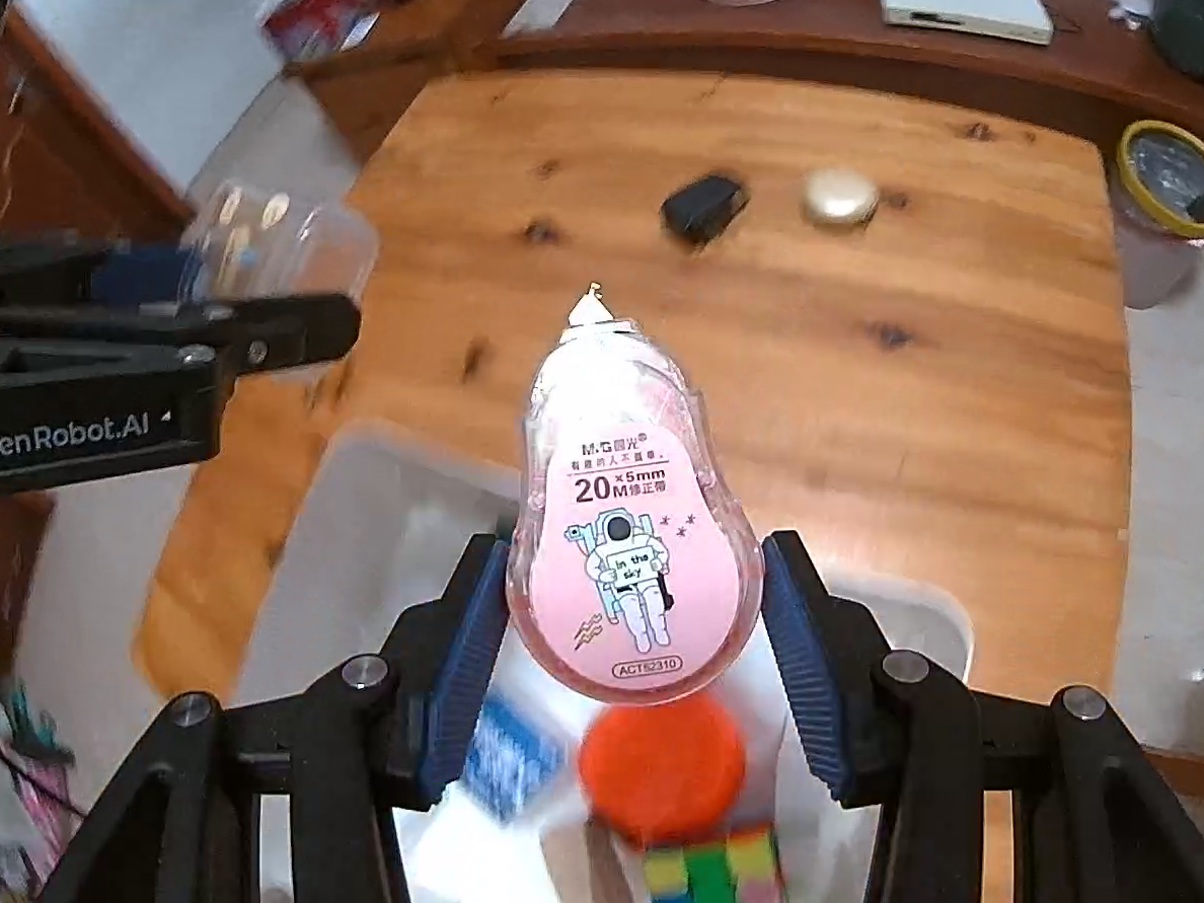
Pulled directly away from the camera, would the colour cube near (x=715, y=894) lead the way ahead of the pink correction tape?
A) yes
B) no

A)

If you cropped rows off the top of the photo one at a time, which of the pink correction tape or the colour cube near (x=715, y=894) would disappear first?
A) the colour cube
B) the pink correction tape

B)

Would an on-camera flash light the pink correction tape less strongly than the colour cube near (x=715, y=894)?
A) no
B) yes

A)

